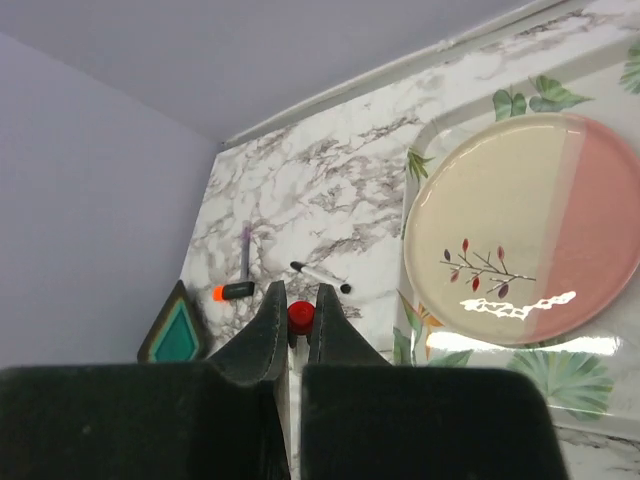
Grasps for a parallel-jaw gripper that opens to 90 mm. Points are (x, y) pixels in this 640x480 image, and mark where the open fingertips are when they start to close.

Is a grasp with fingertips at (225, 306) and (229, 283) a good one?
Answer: Yes

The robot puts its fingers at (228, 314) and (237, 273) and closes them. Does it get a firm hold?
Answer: Yes

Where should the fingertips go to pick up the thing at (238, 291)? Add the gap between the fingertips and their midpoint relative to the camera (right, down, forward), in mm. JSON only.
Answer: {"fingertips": [[232, 312], [238, 274]], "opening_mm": 66, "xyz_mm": [-149, 87, 669]}

